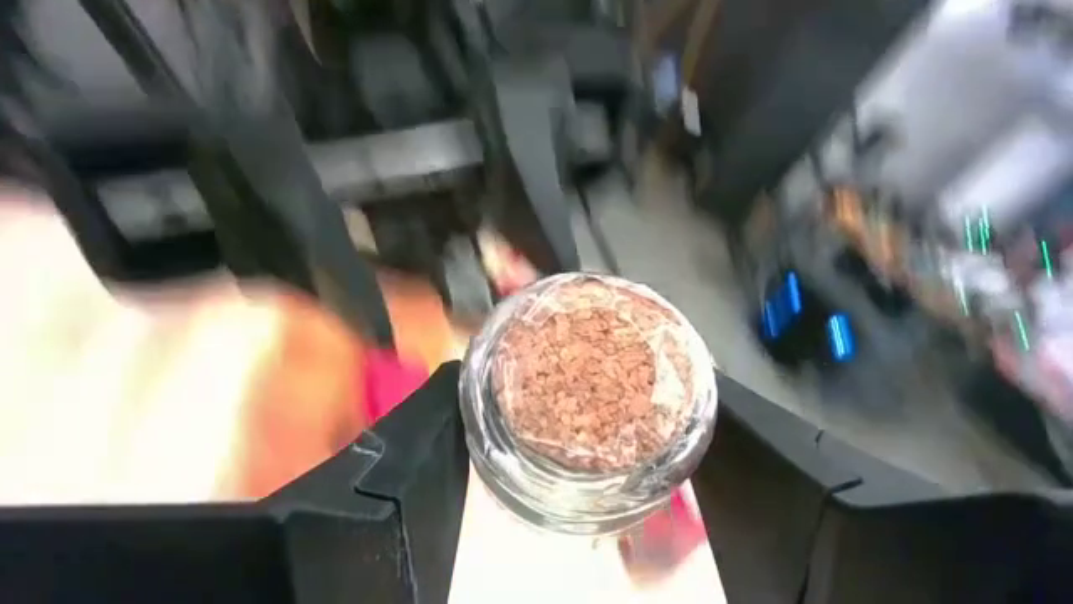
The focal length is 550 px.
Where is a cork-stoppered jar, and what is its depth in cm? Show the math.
Pixel: (587, 388)
Edge pixels: (484, 327), (686, 479)
Span in pixels = √((686 - 484)² + (479 - 327)²) = 253 px
True span ≈ 3.6 cm
Distance = focal length × true span / span in pixels = 550 × 3.6 / 253 = 7.8 cm
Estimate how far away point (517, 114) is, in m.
0.174
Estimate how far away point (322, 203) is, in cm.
14.1
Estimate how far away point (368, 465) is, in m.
0.066
